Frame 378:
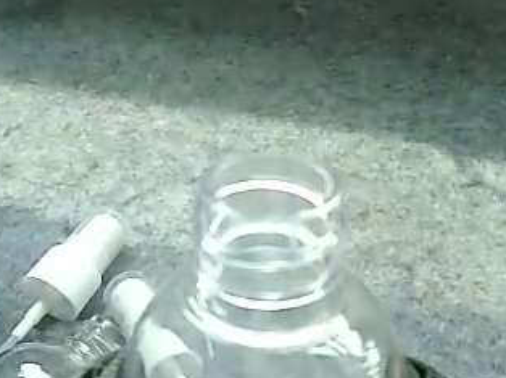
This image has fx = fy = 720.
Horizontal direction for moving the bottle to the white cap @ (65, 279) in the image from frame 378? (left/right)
left
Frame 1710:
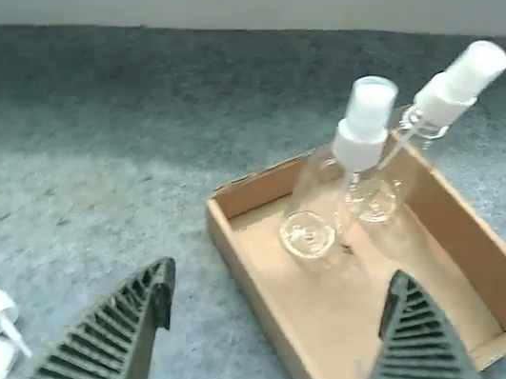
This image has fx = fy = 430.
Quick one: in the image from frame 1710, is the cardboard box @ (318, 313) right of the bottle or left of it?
left
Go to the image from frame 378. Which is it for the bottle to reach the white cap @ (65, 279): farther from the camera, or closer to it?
farther
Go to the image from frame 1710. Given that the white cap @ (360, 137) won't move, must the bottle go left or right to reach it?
left
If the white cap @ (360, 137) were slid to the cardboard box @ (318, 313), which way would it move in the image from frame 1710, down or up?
down
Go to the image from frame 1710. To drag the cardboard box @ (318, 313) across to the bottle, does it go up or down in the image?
up
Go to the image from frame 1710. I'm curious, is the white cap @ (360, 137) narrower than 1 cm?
no
